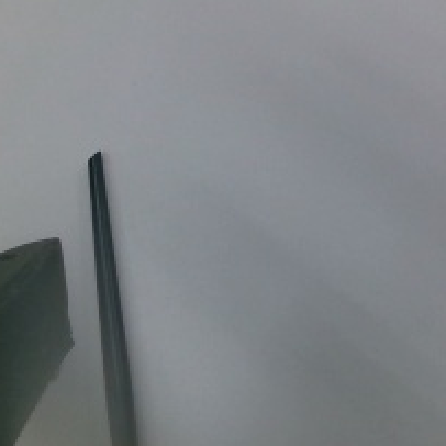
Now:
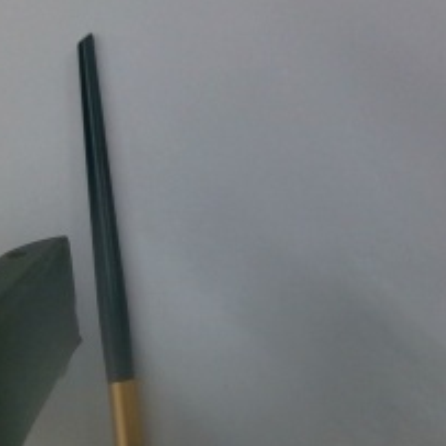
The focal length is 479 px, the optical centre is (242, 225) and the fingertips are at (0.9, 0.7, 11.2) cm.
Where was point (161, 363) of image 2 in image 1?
[164, 438]
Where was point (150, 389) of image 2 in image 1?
out of view
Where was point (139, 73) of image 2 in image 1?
[141, 181]
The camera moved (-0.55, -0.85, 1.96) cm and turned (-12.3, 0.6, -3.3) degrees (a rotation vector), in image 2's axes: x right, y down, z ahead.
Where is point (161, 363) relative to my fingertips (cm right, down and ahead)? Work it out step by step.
Match in image 1: (164, 438)
Lens distortion: small
Without the rotation = (164, 438) rotated by (12.3, -0.6, 3.3) degrees = (156, 320)
Disparity in y = 320 − 363 = -43 px
Pixels from centre = 320 − 225 = 95 px
Depth = (focal length × move down − pixels from centre × move ahead) / disparity = (479 × (-0.85) − 95 × 1.96) / (-43) = (-407.15 − 186.2) / (-43) = -593.35 / (-43) = 13.8 cm
Right of the camera = (x − centre x) × depth / focal length = (161 − 242) × 13.8 / 479 = -2.3 cm
Down from the camera = (y − centre y) × depth / focal length = (363 − 225) × 13.8 / 479 = 4.0 cm
From the fingertips = (right, down, depth) − fingertips = (-2.3, 4.0, 13.8) − (0.9, 0.7, 11.2) = (-3.2, 3.3, 2.6) cm
Between the fingers? no
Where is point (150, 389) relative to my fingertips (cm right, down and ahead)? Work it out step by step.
Match in image 1: out of view, so can't triangulate
Depth by eye ≈ 13.9 cm
Right of the camera = (x − centre x) × depth / focal length = (150 − 242) × 13.9 / 479 = -2.7 cm
Down from the camera = (y − centre y) × depth / focal length = (389 − 225) × 13.9 / 479 = 4.8 cm
From the fingertips = (right, down, depth) − fingertips = (-2.7, 4.8, 13.9) − (0.9, 0.7, 11.2) = (-3.6, 4.1, 2.7) cm
Between the fingers? no
